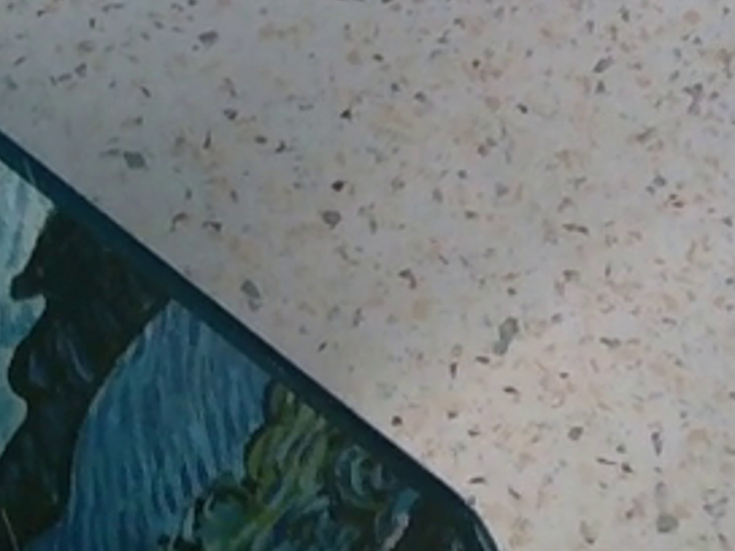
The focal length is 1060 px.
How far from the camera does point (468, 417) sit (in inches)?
7.37

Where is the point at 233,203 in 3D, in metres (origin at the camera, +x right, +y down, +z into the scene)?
(-0.024, -0.013, 0.191)

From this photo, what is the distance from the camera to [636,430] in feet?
0.63

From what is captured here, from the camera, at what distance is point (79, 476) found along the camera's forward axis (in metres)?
0.10

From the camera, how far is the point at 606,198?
0.667 ft

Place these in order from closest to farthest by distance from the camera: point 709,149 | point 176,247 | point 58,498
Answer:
point 58,498 < point 176,247 < point 709,149

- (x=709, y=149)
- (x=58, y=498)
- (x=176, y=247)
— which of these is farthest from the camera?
(x=709, y=149)

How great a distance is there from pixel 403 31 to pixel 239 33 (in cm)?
3.2

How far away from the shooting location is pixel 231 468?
10.4 cm

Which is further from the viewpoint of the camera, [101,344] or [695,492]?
[695,492]

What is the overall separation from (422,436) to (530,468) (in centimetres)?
2.0

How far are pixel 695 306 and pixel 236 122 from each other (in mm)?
94

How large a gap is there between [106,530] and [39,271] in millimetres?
26

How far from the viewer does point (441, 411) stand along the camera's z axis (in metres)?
0.19

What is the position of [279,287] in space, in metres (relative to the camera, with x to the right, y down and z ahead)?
(-0.015, 0.002, 0.188)

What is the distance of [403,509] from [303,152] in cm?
10.2

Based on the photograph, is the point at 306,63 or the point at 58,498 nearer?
the point at 58,498

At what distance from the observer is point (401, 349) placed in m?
0.19

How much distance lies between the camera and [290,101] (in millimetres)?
198

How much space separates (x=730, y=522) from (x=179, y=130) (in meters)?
0.12

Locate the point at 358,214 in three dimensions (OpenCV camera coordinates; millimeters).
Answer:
(-2, -11, 194)

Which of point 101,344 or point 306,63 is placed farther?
point 306,63

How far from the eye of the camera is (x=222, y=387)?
4.18 inches
